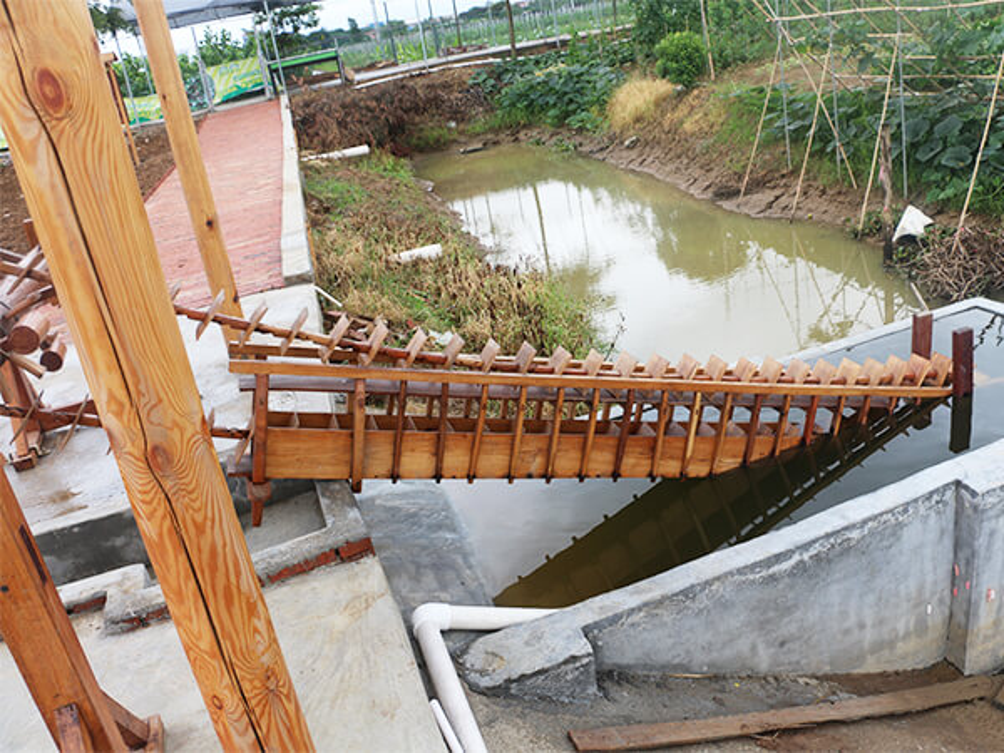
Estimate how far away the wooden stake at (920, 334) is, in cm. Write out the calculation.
Edges: (922, 311), (921, 357)
Real size ≈ 32.7 cm
Size in pixels = √((922 − 921)² + (357 − 311)²) = 46 px
Focal length ≈ 870 px
Distance = focal length × real size / size in pixels = 870 × 32.7 / 46 = 618.5 cm
